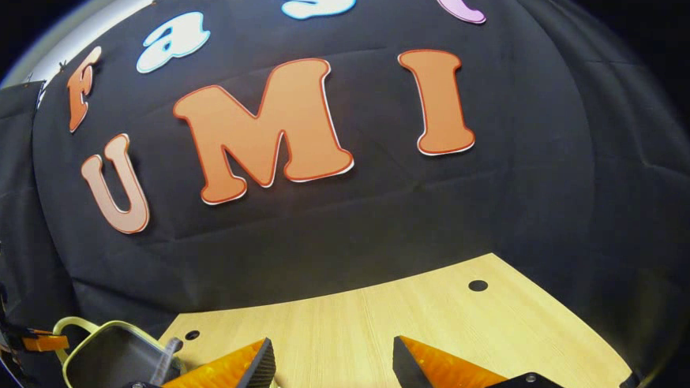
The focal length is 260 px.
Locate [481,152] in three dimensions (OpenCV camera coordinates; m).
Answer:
(0.351, -0.133, 0.581)

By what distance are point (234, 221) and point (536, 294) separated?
2.555 ft

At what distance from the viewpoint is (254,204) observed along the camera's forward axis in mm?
554

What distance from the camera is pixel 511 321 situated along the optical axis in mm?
392

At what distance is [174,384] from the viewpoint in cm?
6.2

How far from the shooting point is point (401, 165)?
0.57 metres

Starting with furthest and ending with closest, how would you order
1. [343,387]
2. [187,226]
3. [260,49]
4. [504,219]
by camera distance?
1. [504,219]
2. [187,226]
3. [260,49]
4. [343,387]

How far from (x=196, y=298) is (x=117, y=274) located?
1.009 feet

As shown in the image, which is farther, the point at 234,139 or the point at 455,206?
the point at 455,206

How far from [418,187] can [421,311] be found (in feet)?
1.10

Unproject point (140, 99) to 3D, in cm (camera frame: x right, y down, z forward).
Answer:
(-47.1, -28.8, 42.1)

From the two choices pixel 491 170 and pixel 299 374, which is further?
pixel 491 170

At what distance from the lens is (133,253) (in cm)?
54.3

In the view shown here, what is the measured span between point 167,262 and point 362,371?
60.8 cm

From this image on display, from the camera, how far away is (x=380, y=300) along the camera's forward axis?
604 mm

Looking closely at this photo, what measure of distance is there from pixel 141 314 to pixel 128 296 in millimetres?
93

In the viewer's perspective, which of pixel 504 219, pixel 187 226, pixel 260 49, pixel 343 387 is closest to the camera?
pixel 343 387

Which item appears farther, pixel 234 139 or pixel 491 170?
pixel 491 170

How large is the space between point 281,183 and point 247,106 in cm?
20.6

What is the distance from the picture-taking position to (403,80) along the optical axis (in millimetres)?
504

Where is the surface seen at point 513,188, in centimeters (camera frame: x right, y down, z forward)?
(49.0, -4.0, 62.3)

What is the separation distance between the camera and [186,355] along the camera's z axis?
42.6 centimetres

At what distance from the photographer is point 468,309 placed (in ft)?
1.56
